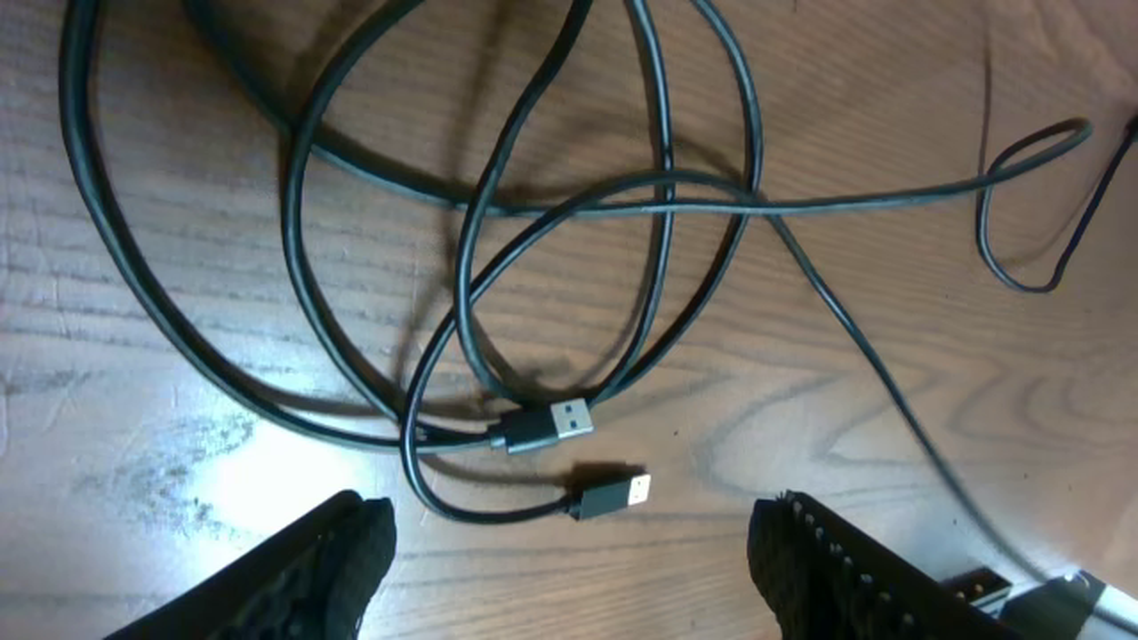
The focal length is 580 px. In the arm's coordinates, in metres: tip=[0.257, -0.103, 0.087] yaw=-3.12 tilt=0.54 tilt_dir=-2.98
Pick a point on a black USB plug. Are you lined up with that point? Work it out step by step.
Black USB plug: pixel (527, 429)
Spot straight below the gripper: (404, 326)
Error right in the picture ≈ 0.033 m
Error up in the picture ≈ -0.038 m
Picture right, in the arm's axes = (cos(yaw), sin(yaw)) = (cos(-3.12), sin(-3.12)) = (-1.000, -0.022)
Picture up, in the arm's axes = (-sin(yaw), cos(yaw)) = (0.022, -1.000)
Move = error right · picture right + error up · picture up = 0.033 · (-1.000, -0.022) + (-0.038) · (0.022, -1.000) = (-0.034, 0.037) m
New position = tip + move = (0.257, -0.103) + (-0.034, 0.037) = (0.223, -0.066) m
Length of the move = √((-0.034)² + 0.037²) = 0.050 m
Lined up (within 0.02 m)? 0.050 ≥ 0.02, so no
